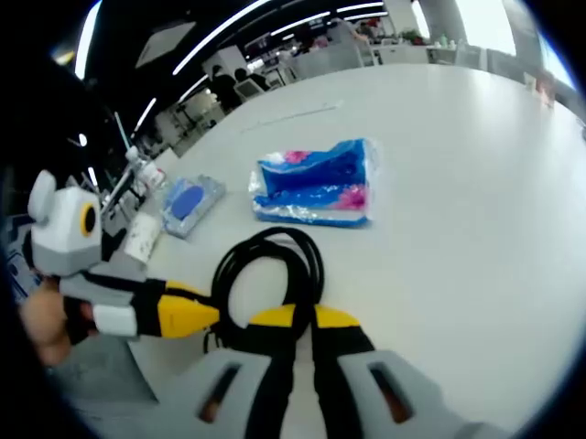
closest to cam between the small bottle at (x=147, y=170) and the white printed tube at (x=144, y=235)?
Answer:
the white printed tube
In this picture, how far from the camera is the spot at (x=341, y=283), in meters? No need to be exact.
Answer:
roughly 0.13 m
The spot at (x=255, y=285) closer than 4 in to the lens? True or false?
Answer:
false
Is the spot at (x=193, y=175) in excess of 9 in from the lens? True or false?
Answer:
true
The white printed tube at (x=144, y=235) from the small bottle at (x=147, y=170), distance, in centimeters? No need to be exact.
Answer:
roughly 17 cm
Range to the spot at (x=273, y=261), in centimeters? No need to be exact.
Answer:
roughly 17 cm
